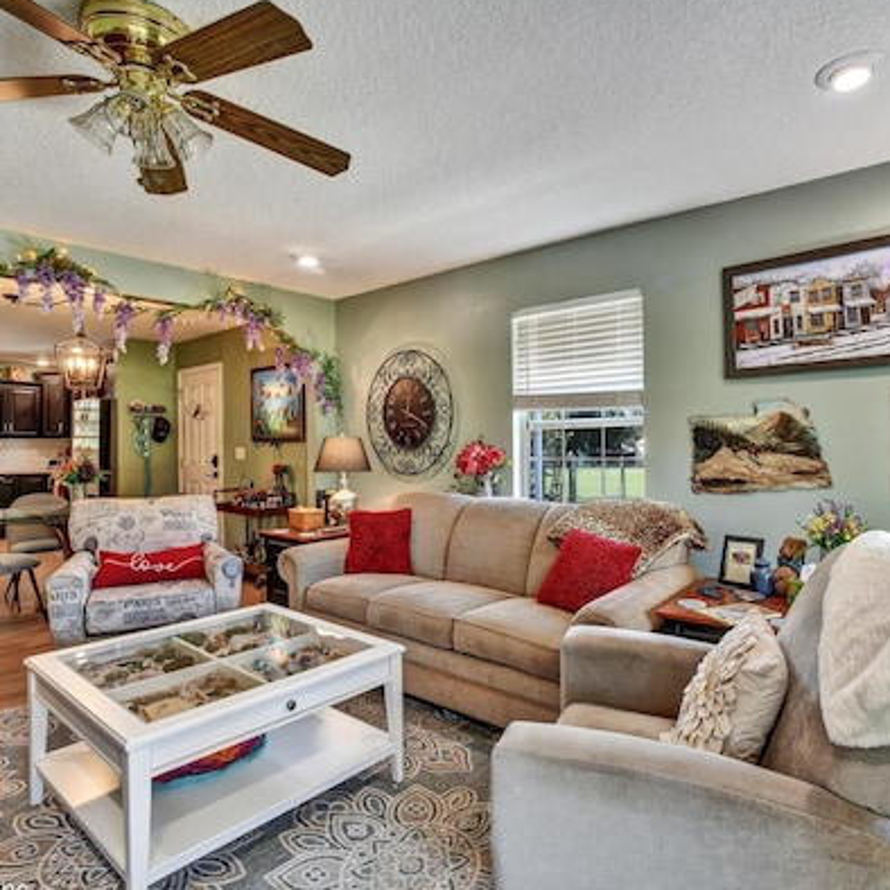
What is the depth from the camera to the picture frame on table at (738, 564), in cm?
279.5
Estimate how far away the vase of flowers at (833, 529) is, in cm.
239.7
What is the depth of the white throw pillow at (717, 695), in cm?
129.4
